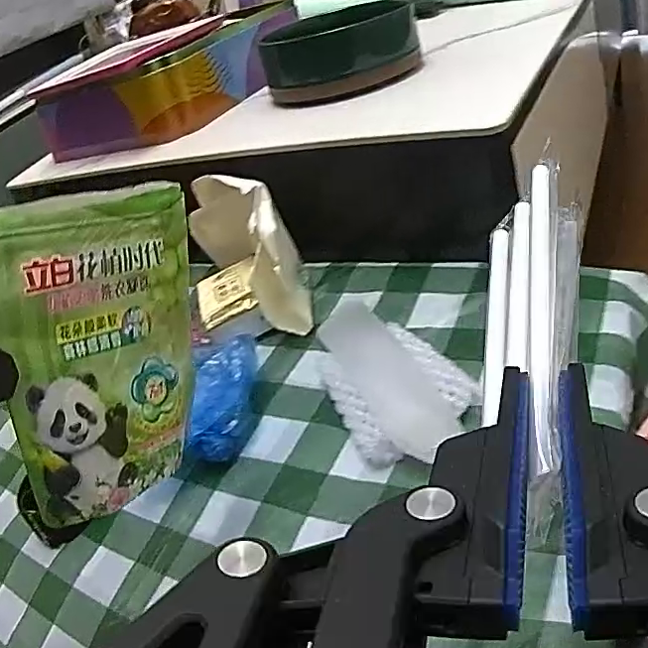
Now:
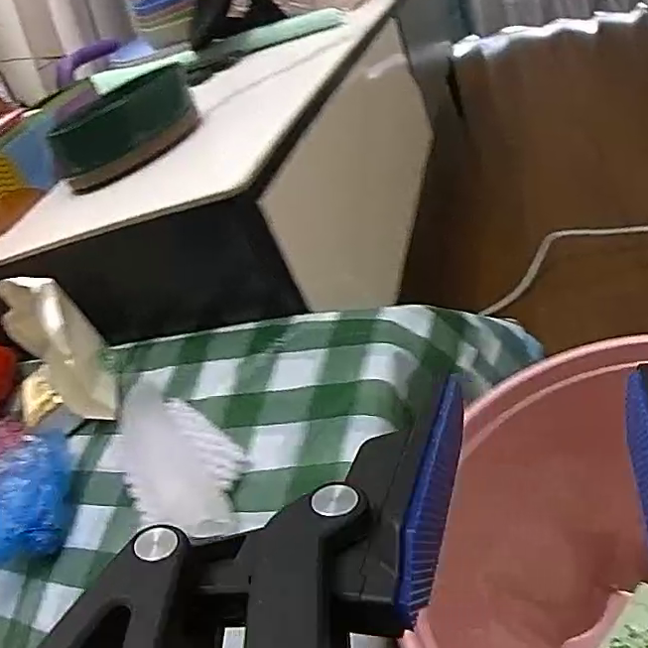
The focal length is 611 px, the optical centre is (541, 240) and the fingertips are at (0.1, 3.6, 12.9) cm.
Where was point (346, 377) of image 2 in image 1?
[587, 327]
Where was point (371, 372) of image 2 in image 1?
[611, 326]
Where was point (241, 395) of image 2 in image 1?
[465, 329]
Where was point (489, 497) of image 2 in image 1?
out of view
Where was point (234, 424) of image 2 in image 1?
[459, 356]
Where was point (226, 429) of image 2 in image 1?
[453, 360]
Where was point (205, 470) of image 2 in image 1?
[441, 397]
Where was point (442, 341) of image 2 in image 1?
out of view
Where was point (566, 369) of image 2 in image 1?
out of view
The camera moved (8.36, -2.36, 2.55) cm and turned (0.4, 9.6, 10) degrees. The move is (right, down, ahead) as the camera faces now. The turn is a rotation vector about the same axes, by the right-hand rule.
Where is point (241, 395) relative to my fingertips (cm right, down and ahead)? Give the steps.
Same point in image 1: (465, 329)
Lens distortion: too large to triangulate
Estimated depth: about 32.1 cm
Right of the camera: about -17.7 cm
Down from the camera: about 9.2 cm
Offset = (right, down, depth) - fingertips = (-17.7, 9.2, 32.1) - (0.1, 3.6, 12.9) = (-17.8, 5.6, 19.2) cm
Would the fingertips close on that exact spot? no
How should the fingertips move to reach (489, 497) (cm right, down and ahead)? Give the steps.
Same point in image 1: out of view, so can't triangulate
Estimated depth: about 33.4 cm
Right of the camera: about -3.0 cm
Down from the camera: about 15.1 cm
Offset = (right, down, depth) - fingertips = (-3.0, 15.1, 33.4) - (0.1, 3.6, 12.9) = (-3.1, 11.5, 20.5) cm
Would the fingertips close on that exact spot? no
